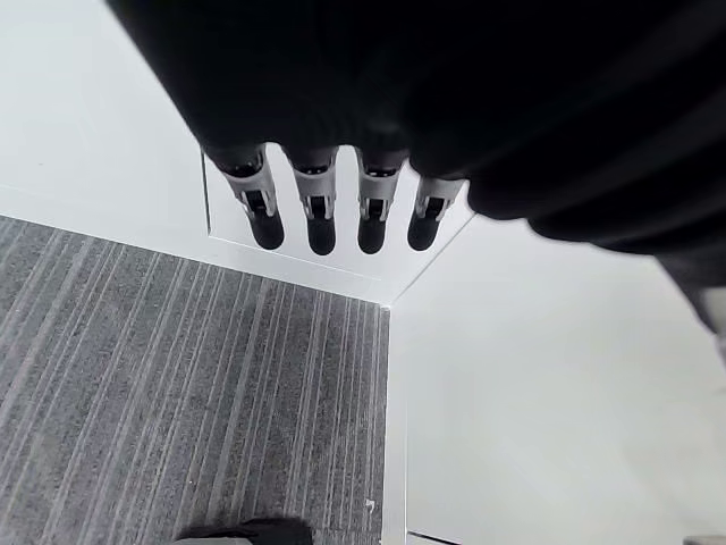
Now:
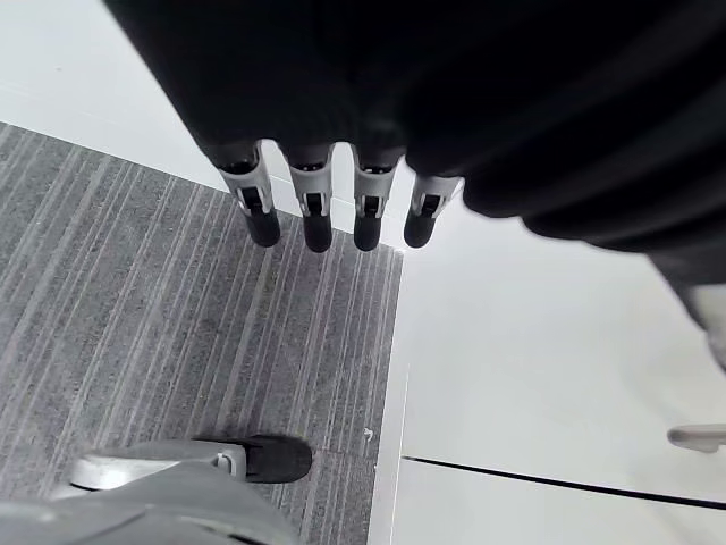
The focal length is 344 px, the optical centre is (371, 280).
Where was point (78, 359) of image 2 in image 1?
[59, 453]
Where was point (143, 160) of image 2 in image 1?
[126, 240]
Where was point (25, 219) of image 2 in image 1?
[4, 308]
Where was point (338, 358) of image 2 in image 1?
[333, 423]
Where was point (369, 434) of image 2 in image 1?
[370, 505]
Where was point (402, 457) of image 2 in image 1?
[408, 531]
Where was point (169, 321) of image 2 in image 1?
[155, 402]
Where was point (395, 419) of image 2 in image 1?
[396, 486]
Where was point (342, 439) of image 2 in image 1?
[342, 514]
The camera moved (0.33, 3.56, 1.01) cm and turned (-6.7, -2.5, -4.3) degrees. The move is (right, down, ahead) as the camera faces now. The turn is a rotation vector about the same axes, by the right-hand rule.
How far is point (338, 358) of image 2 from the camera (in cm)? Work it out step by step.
Match in image 1: (333, 423)
Lens distortion: small
Without the rotation = (333, 423) rotated by (6.7, 2.5, 4.3) degrees = (341, 375)
Disparity in y = 375 - 358 = 17 px
Pixels from centre = 375 - 280 = 95 px
Depth = (focal length * move down - pixels from centre * move ahead) / disparity = (344 * 3.56 - 95 * 1.01) / 17 = (1224.64 - 95.95) / 17 = 1128.69 / 17 = 66.4 cm
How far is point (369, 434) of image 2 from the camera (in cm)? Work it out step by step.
Match in image 1: (370, 505)
Lens distortion: small
Without the rotation = (370, 505) rotated by (6.7, 2.5, 4.3) degrees = (370, 451)
Disparity in y = 451 - 434 = 17 px
Pixels from centre = 451 - 280 = 171 px
Depth = (focal length * move down - pixels from centre * move ahead) / disparity = (344 * 3.56 - 171 * 1.01) / 17 = (1224.64 - 172.71) / 17 = 1051.93 / 17 = 61.9 cm
